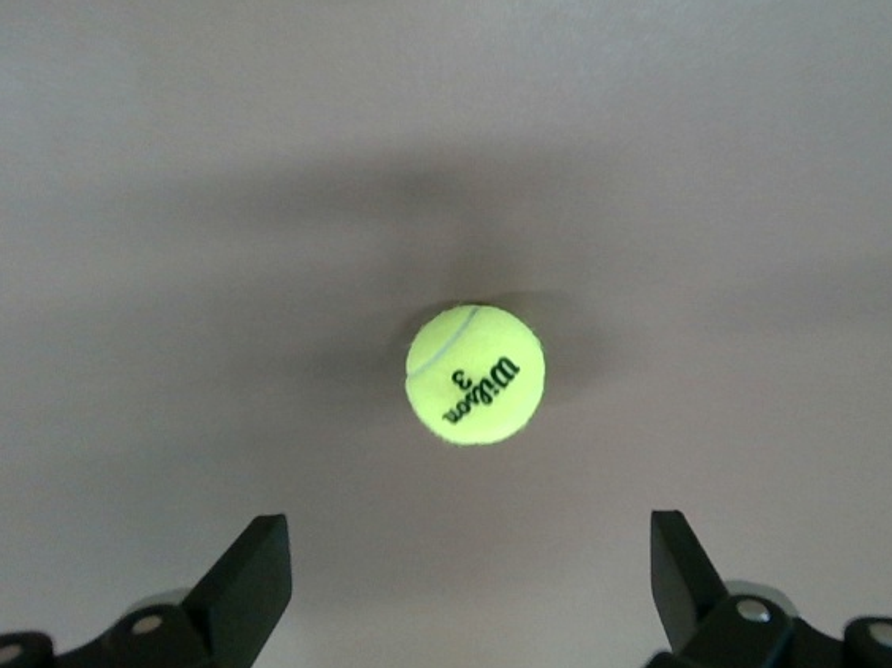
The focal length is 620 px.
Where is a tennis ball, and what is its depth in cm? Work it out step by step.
Pixel: (477, 361)
Endpoints: (475, 306), (475, 444)
Span in pixels = 444 - 306 = 138 px
Actual span: about 6.4 cm
Distance from the camera = focal length * actual span / span in pixels = 620 * 6.4 / 138 = 28.8 cm
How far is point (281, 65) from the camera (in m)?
0.28
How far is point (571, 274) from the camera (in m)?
0.32
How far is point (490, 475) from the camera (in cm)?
35.8
